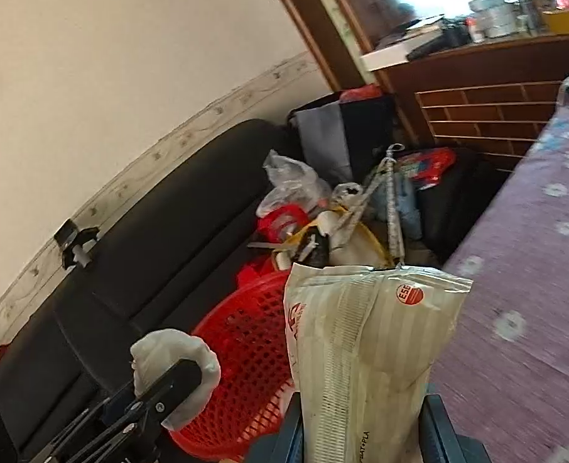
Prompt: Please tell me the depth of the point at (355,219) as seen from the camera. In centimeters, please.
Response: 95.0 centimeters, roughly.

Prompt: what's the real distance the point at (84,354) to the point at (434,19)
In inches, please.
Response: The distance is about 56.2 inches.

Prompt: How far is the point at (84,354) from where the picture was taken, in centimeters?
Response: 99.9 centimeters from the camera.

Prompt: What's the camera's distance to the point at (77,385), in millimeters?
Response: 994 millimeters from the camera.

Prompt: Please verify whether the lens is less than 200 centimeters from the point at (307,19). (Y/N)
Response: Y.

